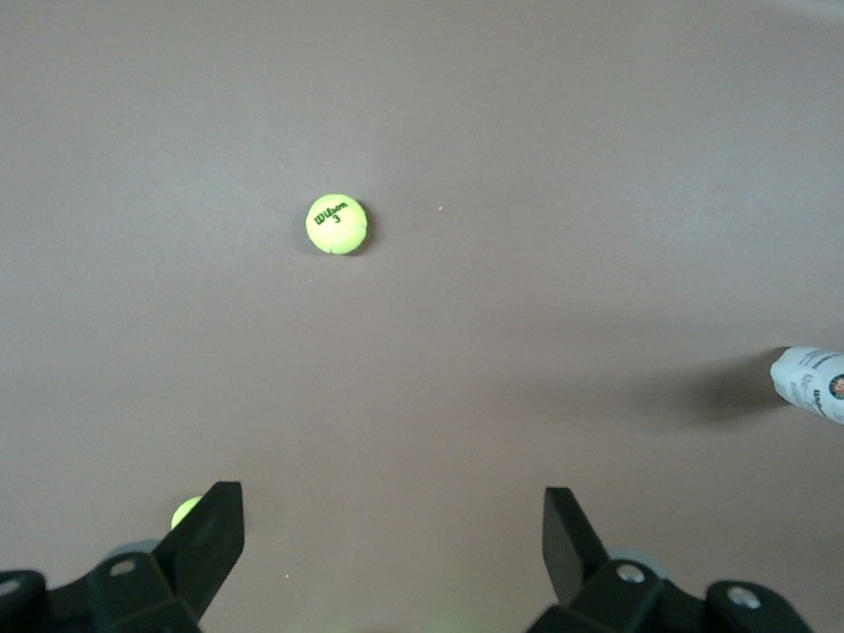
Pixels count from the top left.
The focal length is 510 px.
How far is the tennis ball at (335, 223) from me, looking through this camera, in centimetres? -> 56.5
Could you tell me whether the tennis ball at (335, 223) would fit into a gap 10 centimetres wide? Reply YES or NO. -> YES
